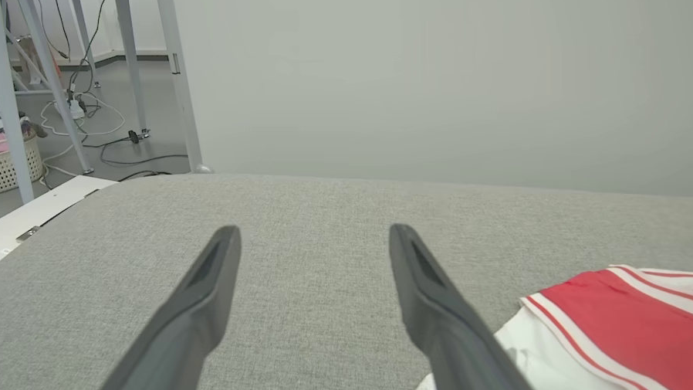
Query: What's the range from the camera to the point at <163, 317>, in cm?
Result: 6.7 centimeters
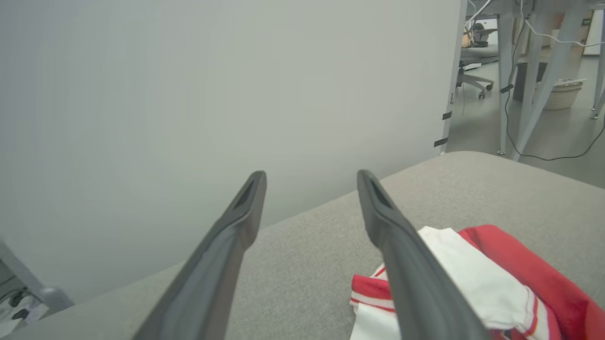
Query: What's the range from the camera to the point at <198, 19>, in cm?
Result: 40.5 centimeters
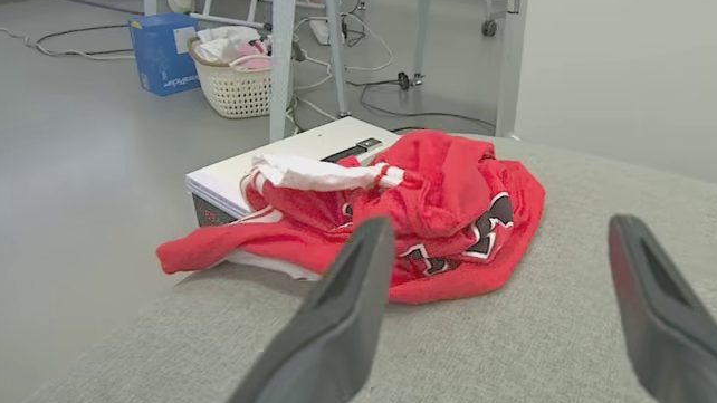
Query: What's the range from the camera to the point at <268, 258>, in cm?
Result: 36.2 centimeters
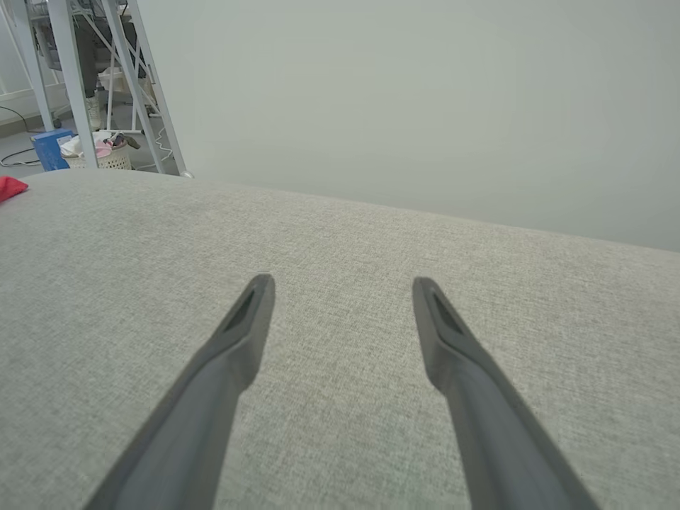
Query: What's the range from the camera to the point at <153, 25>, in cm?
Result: 57.8 centimeters
